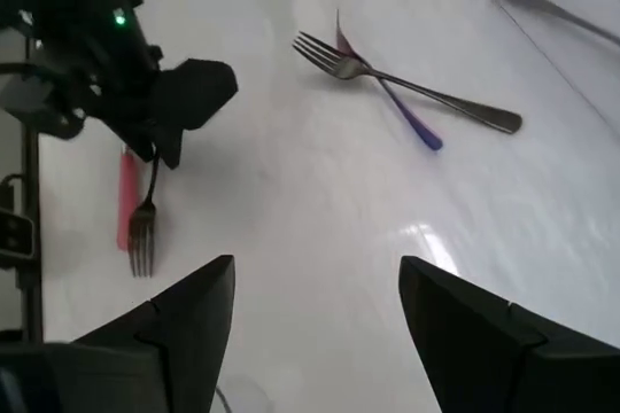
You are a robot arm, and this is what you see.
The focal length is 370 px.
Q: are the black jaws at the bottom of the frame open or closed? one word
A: Open
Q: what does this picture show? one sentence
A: A robot's wrist view of a shiny white surface with forks and coloured-handled utensils on it, and another black gripper at the upper left.
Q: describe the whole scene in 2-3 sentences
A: A white, glossy surface fills most of the view, with a silver fork crossing a utensil with a blue-purple handle near the top. At the left, a black gripper with a small green light is at the handle end of another fork, beside something with a pink-red handle. Two black jaws come in from the bottom corners, and part of another metal object shows at the top right.
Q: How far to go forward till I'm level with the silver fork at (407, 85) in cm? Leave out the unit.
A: 26
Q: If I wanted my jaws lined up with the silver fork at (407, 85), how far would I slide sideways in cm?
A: right: 10
